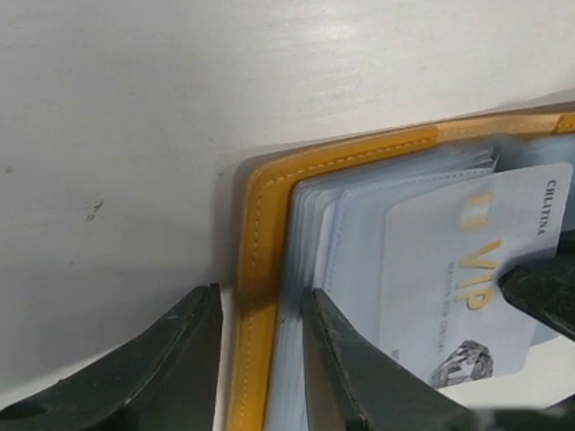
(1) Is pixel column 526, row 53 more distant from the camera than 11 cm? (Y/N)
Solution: Y.
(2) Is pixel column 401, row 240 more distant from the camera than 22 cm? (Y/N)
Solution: N.
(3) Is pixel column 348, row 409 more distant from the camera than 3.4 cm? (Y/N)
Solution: Y.
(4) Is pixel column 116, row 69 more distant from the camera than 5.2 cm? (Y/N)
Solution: Y.
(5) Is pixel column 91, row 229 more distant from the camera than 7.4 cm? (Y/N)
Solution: Y.
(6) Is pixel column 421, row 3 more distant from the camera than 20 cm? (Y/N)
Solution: N.
